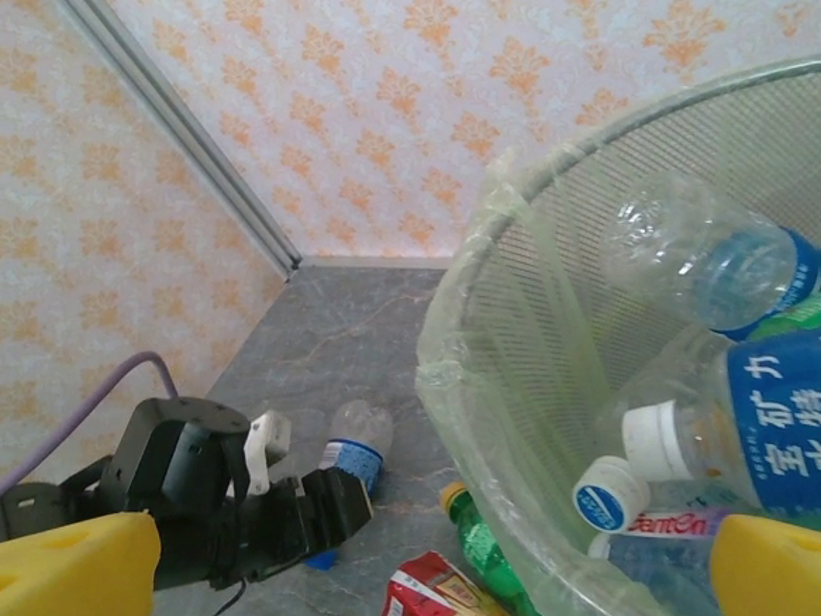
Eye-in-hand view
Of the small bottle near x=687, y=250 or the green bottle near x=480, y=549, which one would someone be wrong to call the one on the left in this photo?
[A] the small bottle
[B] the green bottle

[A] the small bottle

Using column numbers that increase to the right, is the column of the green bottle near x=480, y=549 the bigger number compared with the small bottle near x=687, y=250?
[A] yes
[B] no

[B] no

